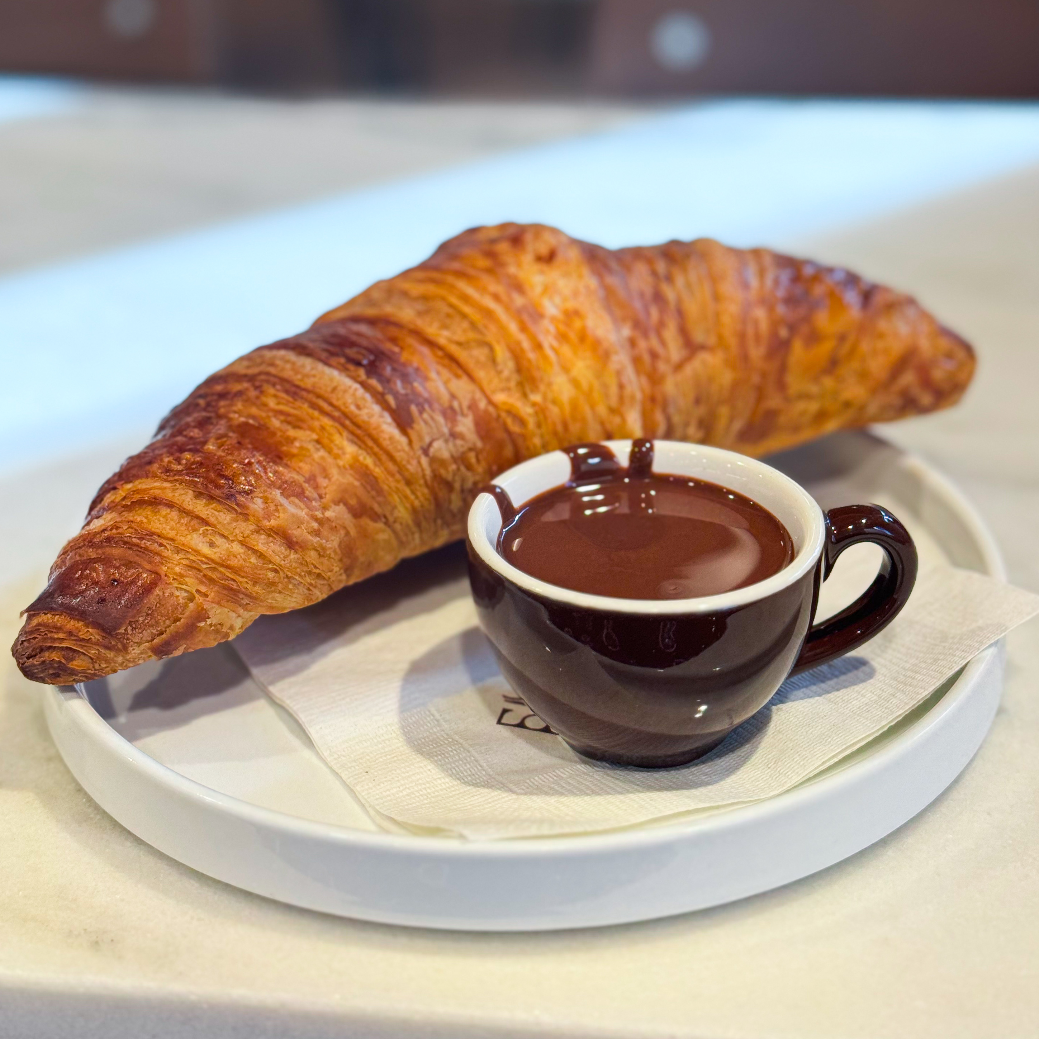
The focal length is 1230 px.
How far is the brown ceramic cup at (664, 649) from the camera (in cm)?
23.6
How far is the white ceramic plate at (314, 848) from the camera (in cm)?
22.2
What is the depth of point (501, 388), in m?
0.315
